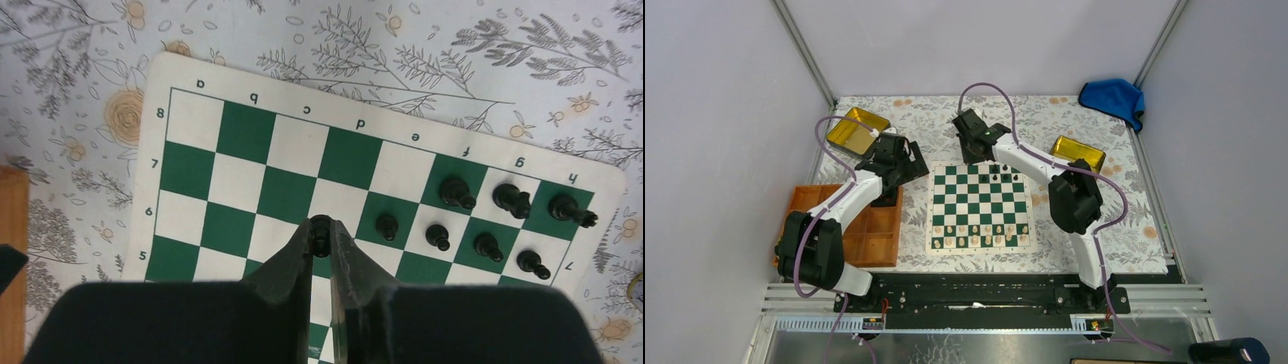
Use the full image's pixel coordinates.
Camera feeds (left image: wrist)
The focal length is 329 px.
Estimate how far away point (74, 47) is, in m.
0.222
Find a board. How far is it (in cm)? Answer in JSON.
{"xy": [243, 182], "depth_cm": 23.5}
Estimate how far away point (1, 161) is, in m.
0.245
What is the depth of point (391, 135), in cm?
22.0
